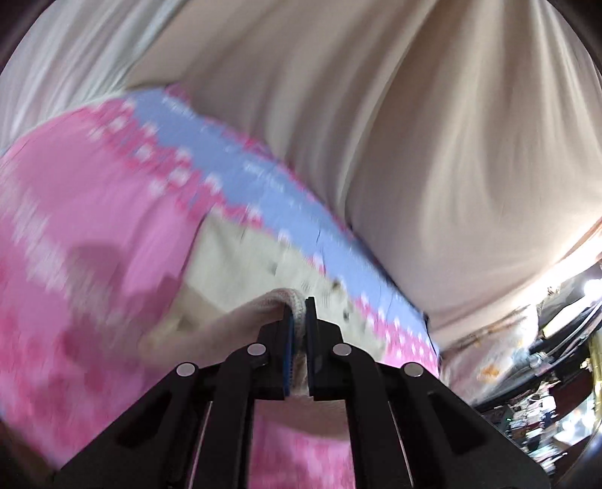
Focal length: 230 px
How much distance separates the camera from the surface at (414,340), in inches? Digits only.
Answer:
29.4
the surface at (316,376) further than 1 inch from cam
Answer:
yes
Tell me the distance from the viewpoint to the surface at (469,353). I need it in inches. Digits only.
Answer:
32.5
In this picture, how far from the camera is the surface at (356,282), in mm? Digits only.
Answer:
631
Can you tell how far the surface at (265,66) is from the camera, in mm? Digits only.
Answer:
407
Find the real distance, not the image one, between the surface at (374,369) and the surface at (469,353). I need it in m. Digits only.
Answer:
1.204
